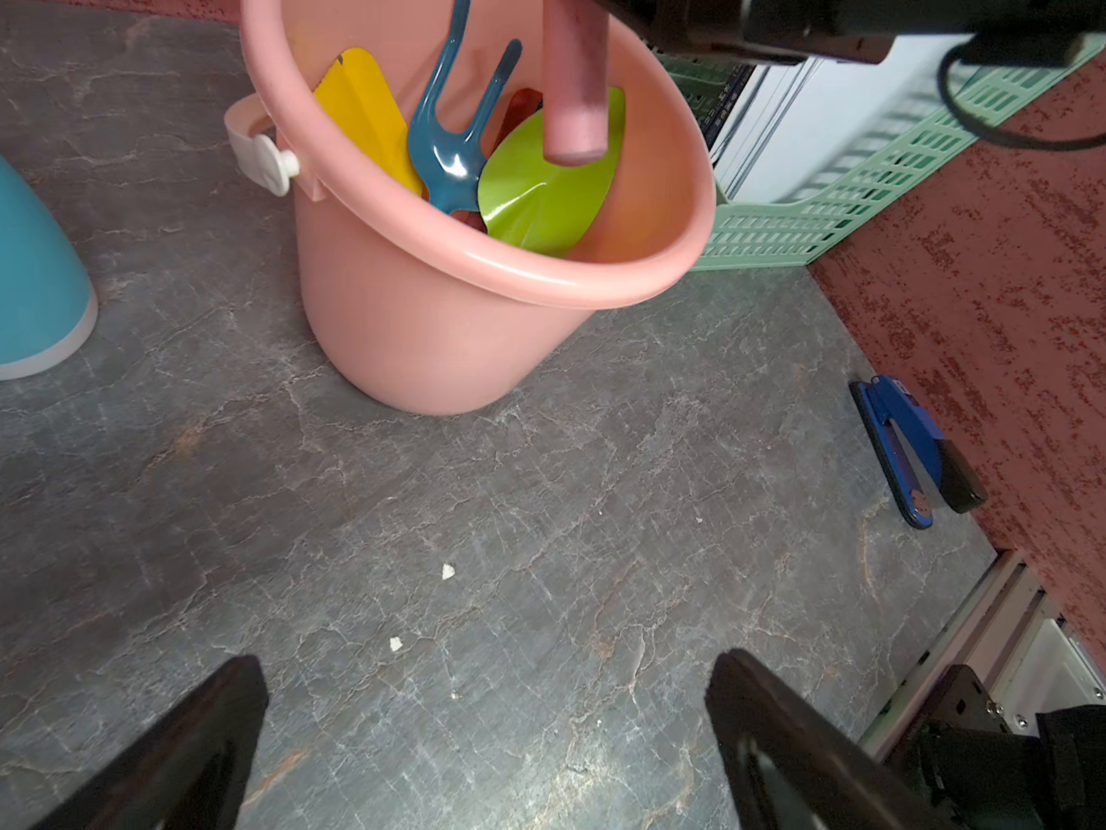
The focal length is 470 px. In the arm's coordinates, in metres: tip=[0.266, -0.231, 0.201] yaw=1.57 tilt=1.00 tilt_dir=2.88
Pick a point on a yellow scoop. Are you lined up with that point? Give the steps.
Yellow scoop: at (364, 106)
Spot straight below the gripper: (358, 672)
Error right in the picture ≈ -0.044 m
Error up in the picture ≈ 0.260 m
Picture right, in the arm's axes = (cos(yaw), sin(yaw)) = (cos(1.57), sin(1.57)) = (0.001, 1.000)
Picture up, in the arm's axes = (-sin(yaw), cos(yaw)) = (-1.000, 0.001)
Move = error right × picture right + error up × picture up = -0.044 × (0.001, 1.000) + 0.260 × (-1.000, 0.001) = (-0.260, -0.044) m
Goal = tip + move = (0.266, -0.231) + (-0.260, -0.044) = (0.006, -0.275) m
Length of the move = √((-0.260)² + (-0.044)²) = 0.264 m
Lined up (within 0.02 m)? 0.264 ≥ 0.02, so no
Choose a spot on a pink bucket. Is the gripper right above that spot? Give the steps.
Pink bucket: at (547, 275)
Spot straight below the gripper: (358, 672)
Error right in the picture ≈ 0.025 m
Error up in the picture ≈ 0.114 m
Picture right, in the arm's axes = (cos(yaw), sin(yaw)) = (cos(1.57), sin(1.57)) = (0.001, 1.000)
Picture up, in the arm's axes = (-sin(yaw), cos(yaw)) = (-1.000, 0.001)
Move = error right × picture right + error up × picture up = 0.025 × (0.001, 1.000) + 0.114 × (-1.000, 0.001) = (-0.114, 0.025) m
Goal = tip + move = (0.266, -0.231) + (-0.114, 0.025) = (0.152, -0.206) m
Length of the move = √((-0.114)² + 0.025²) = 0.117 m
Lined up (within 0.02 m)? 0.117 ≥ 0.02, so no
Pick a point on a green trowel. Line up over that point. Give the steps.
Green trowel: at (540, 192)
Spot straight below the gripper: (358, 672)
Error right in the picture ≈ 0.066 m
Error up in the picture ≈ 0.248 m
Picture right, in the arm's axes = (cos(yaw), sin(yaw)) = (cos(1.57), sin(1.57)) = (0.001, 1.000)
Picture up, in the arm's axes = (-sin(yaw), cos(yaw)) = (-1.000, 0.001)
Move = error right × picture right + error up × picture up = 0.066 × (0.001, 1.000) + 0.248 × (-1.000, 0.001) = (-0.248, 0.066) m
Goal = tip + move = (0.266, -0.231) + (-0.248, 0.066) = (0.018, -0.165) m
Length of the move = √((-0.248)² + 0.066²) = 0.257 m
Lined up to begin with (within 0.02 m)? 0.257 ≥ 0.02, so no
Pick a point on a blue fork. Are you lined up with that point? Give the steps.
Blue fork: at (446, 154)
Spot straight below the gripper: (358, 672)
Error right in the picture ≈ 0.008 m
Error up in the picture ≈ 0.266 m
Picture right, in the arm's axes = (cos(yaw), sin(yaw)) = (cos(1.57), sin(1.57)) = (0.001, 1.000)
Picture up, in the arm's axes = (-sin(yaw), cos(yaw)) = (-1.000, 0.001)
Move = error right × picture right + error up × picture up = 0.008 × (0.001, 1.000) + 0.266 × (-1.000, 0.001) = (-0.266, 0.008) m
Goal = tip + move = (0.266, -0.231) + (-0.266, 0.008) = (0.000, -0.223) m
Length of the move = √((-0.266)² + 0.008²) = 0.266 m
Lined up (within 0.02 m)? 0.266 ≥ 0.02, so no
